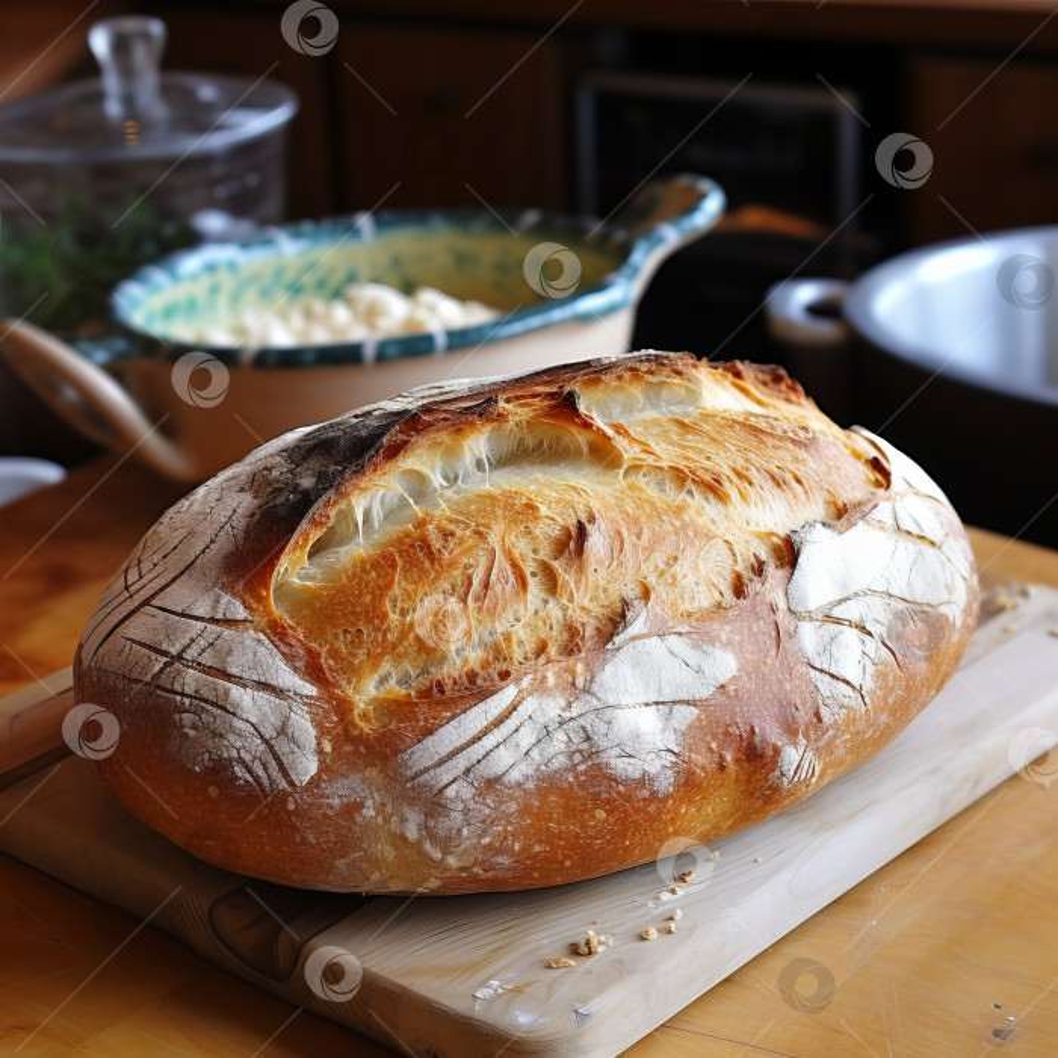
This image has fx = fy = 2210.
Can you see whether the loaf of bread at (523, 631) or the blue rim of dish at (393, 222) is farther from the camera? Answer in a sentence. Between the loaf of bread at (523, 631) and the blue rim of dish at (393, 222), the more distant from the lens is the blue rim of dish.
Would the loaf of bread at (523, 631) go between two walls 260 mm apart? yes
Measure longest side of the blue rim of dish at (393, 222). Answer in millimetres. Answer in a sentence. Taking its longest dimension, the blue rim of dish at (393, 222) measures about 297 mm.
From end to end, how long is the loaf of bread at (523, 631) in millimetres? Answer in a sentence. The maximum extent of the loaf of bread at (523, 631) is roughly 291 mm.
